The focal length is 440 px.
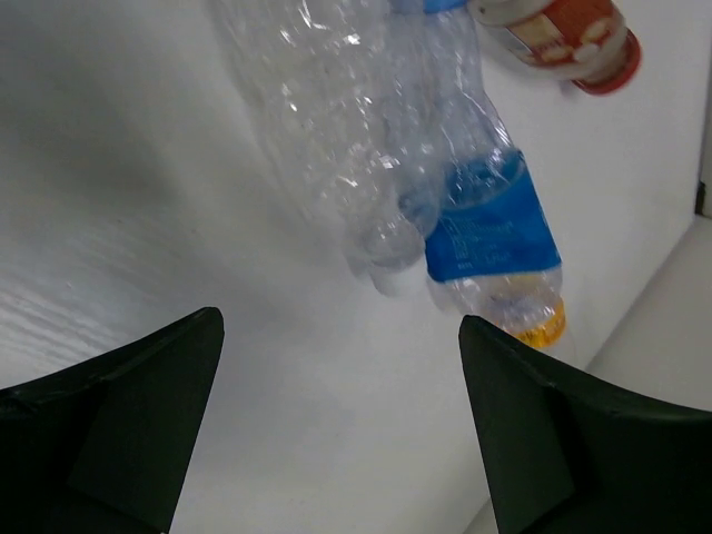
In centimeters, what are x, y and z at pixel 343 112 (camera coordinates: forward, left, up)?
(20.3, 0.6, 7.4)

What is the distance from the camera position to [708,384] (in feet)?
1.868

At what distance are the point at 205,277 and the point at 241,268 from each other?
0.018 meters

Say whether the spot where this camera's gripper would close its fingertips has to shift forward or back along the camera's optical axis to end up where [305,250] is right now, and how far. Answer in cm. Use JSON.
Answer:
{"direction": "forward", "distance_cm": 7.5}

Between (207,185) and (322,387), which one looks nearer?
(207,185)

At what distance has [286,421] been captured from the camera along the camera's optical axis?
272 mm

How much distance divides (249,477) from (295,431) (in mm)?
39

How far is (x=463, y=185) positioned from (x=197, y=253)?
0.137 meters

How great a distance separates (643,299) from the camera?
0.656 meters

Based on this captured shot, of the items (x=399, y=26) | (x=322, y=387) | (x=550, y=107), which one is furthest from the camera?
(x=550, y=107)

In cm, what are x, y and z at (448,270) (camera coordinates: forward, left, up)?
(27.3, -5.8, 0.0)

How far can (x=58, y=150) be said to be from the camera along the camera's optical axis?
143mm

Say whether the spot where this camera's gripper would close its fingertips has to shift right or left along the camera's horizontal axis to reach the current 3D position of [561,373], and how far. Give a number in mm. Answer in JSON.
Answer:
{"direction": "right", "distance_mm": 48}

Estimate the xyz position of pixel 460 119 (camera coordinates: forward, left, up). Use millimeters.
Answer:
(248, -59, 86)

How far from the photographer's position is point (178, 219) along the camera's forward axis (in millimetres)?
177

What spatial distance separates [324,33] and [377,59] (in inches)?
1.22

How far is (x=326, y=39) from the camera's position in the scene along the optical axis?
0.183 meters

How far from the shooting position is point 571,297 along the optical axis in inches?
18.88

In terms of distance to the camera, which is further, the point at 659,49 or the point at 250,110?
the point at 659,49

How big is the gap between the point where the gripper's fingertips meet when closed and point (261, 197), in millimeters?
77

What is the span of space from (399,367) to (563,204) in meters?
0.202

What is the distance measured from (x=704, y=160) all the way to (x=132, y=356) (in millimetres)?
711

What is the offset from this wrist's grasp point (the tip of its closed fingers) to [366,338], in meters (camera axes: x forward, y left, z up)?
(0.137, -0.013, -0.028)

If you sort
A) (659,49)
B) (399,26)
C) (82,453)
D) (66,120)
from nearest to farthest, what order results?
(82,453) < (66,120) < (399,26) < (659,49)

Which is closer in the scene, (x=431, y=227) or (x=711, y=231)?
(x=431, y=227)

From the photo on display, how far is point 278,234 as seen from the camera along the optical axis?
210 mm

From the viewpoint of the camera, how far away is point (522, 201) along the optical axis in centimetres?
22.5
